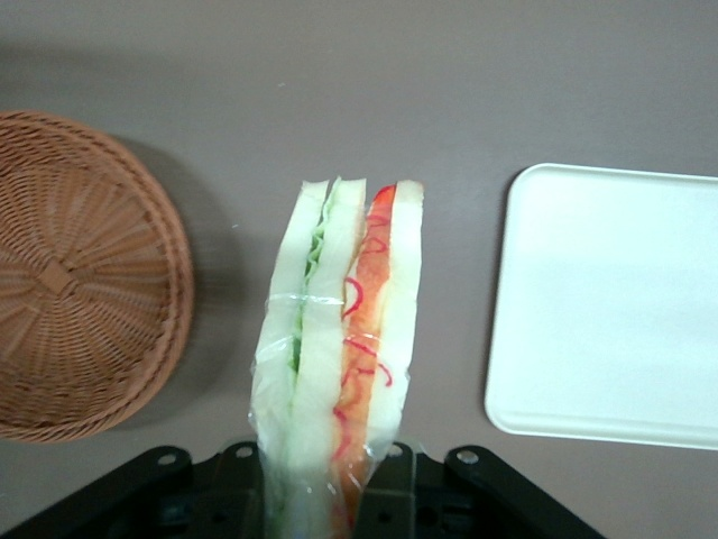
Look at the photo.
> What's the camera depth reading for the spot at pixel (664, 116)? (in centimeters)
roughly 40.8 centimeters
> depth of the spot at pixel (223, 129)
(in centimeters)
roughly 41.6 centimeters
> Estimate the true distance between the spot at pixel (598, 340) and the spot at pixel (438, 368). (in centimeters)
roughly 16.1 centimeters
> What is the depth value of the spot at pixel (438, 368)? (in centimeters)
roughly 43.9 centimeters
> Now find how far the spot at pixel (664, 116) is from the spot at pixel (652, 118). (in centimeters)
roughly 1.1 centimeters
